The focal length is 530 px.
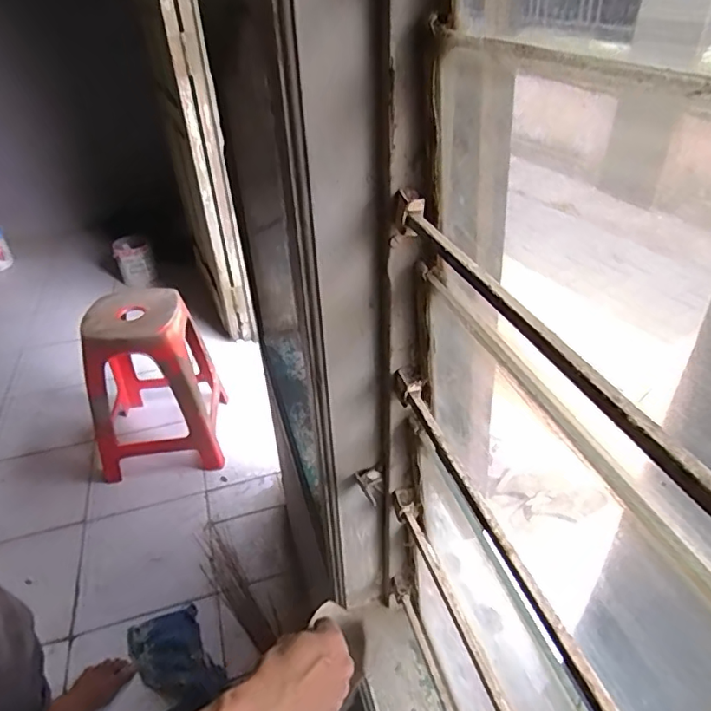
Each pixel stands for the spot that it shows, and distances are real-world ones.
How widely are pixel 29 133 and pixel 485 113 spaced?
2.679 m

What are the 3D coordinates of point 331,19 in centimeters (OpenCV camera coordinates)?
(-1.3, -18.0, 28.7)

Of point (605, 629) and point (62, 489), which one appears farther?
point (62, 489)

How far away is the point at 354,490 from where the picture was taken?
0.498m

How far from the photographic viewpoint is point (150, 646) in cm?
111.5

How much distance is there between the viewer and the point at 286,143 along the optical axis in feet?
1.069

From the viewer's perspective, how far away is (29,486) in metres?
1.446

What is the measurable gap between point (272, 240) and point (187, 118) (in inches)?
31.47

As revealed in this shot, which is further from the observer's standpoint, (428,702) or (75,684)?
(75,684)

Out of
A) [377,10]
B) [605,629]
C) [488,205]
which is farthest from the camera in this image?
[488,205]

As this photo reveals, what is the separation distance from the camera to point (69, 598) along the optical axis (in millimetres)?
1203

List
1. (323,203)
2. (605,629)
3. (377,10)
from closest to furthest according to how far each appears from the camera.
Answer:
(605,629) < (377,10) < (323,203)

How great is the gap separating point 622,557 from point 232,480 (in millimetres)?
1354

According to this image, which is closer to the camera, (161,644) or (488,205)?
(488,205)

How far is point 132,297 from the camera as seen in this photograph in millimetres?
1421

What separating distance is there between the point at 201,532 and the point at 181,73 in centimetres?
122.7

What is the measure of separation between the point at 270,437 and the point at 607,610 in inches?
67.36

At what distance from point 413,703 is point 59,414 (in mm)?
1565

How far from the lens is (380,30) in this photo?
11.44 inches

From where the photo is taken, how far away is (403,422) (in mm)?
454

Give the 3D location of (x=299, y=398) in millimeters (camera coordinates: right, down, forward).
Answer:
(-96, 74, 916)

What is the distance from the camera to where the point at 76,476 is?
1.480m

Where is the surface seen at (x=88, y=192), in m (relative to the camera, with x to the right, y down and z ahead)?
(-1.274, -0.774, 2.542)
